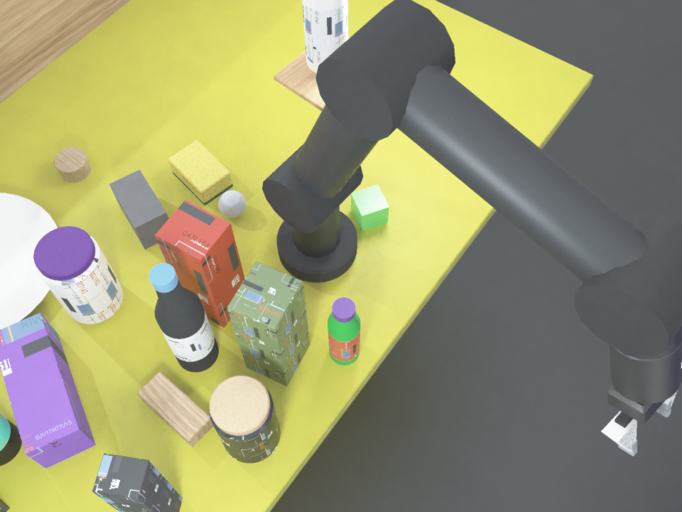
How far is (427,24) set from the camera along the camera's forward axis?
2.224ft

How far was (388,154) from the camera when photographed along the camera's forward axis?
1220 mm

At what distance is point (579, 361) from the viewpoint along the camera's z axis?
178.2 cm

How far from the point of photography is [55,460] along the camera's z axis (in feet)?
3.132

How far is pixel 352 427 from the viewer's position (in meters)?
1.705

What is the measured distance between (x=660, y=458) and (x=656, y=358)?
1095 millimetres

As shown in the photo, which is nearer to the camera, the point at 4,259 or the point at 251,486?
the point at 251,486

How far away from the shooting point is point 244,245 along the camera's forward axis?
1.133 m

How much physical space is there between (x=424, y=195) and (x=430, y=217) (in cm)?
4.2

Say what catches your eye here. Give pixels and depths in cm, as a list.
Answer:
- sponge (200, 172): 115.8 cm
- box (271, 322): 85.5 cm

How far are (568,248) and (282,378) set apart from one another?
46.6 cm

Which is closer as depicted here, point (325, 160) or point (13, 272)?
point (325, 160)

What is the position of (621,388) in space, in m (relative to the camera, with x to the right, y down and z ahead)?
(0.297, 0.141, 0.775)

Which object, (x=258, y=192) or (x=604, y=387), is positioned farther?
(x=604, y=387)

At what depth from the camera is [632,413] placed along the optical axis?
0.784m

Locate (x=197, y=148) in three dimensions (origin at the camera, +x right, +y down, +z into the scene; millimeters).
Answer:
(-232, -174, 1183)

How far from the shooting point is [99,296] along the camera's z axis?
3.325 feet

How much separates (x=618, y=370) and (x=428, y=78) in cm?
36.1
